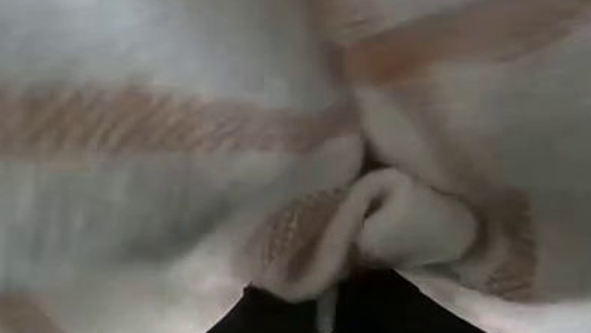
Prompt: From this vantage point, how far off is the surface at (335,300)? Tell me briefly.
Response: The surface at (335,300) lies at roughly 8.3 cm from the camera.

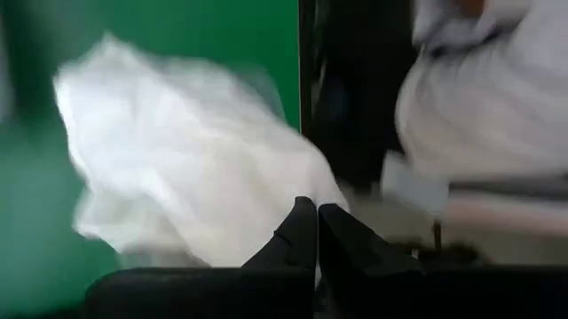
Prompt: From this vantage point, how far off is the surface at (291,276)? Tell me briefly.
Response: The surface at (291,276) lies at roughly 3.5 cm from the camera.

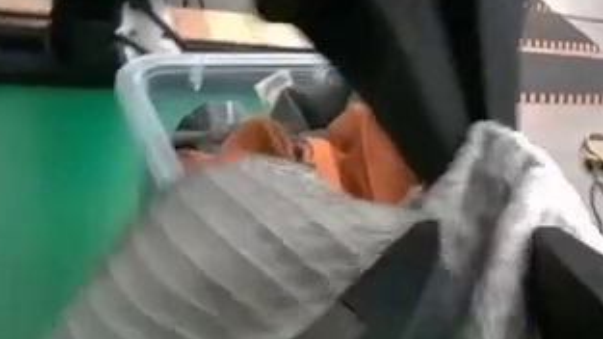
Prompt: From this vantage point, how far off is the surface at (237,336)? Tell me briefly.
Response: The surface at (237,336) lies at roughly 12.0 cm from the camera.

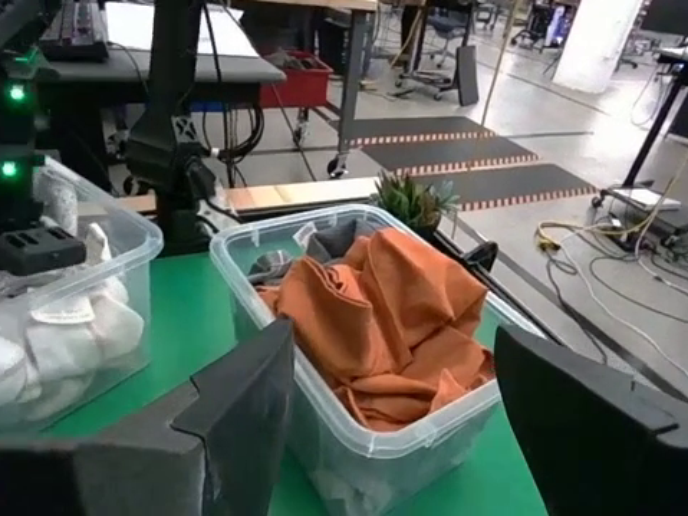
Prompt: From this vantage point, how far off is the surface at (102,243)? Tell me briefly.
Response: The surface at (102,243) lies at roughly 40.6 cm from the camera.

